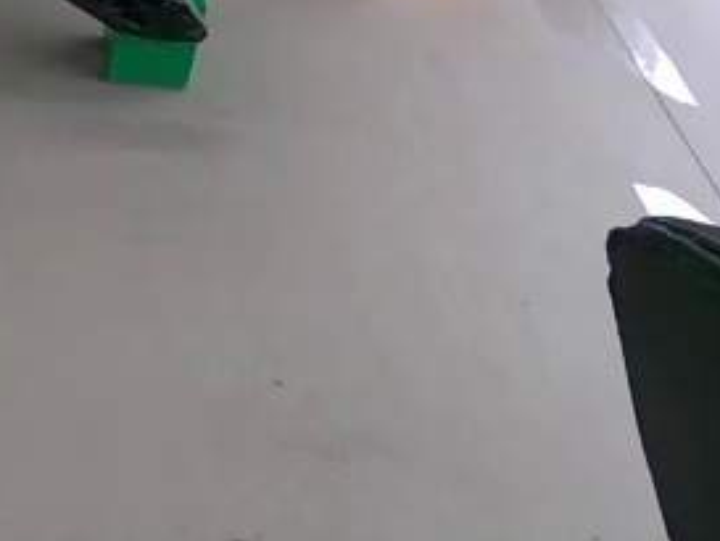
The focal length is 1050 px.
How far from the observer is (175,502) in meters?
0.261

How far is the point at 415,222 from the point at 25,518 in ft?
0.577

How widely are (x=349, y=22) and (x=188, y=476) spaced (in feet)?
0.809

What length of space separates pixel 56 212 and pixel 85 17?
0.361 ft

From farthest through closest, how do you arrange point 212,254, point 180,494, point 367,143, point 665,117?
point 665,117
point 367,143
point 212,254
point 180,494

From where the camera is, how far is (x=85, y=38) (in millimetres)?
375

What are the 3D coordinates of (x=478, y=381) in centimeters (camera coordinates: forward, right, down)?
(32.5, 3.4, 3.2)

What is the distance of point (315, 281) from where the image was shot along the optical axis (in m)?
0.331

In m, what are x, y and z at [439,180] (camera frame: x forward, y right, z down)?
(0.389, 0.028, -0.033)

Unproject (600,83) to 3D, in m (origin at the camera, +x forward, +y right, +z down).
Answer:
(0.481, 0.105, -0.084)

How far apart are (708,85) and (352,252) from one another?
0.798ft

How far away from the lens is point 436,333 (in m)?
0.334

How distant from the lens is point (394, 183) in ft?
1.246

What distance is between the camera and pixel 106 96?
356 mm

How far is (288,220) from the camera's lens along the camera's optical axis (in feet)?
1.138

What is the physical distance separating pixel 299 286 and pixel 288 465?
0.214ft

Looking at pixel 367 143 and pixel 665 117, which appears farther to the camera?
pixel 665 117

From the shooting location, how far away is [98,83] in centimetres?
35.9

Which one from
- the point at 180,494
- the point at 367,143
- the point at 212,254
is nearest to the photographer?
the point at 180,494

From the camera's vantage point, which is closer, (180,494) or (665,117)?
(180,494)

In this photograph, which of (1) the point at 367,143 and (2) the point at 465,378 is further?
(1) the point at 367,143

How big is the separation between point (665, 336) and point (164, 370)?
0.207 meters

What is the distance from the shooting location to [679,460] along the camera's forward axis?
0.096 metres
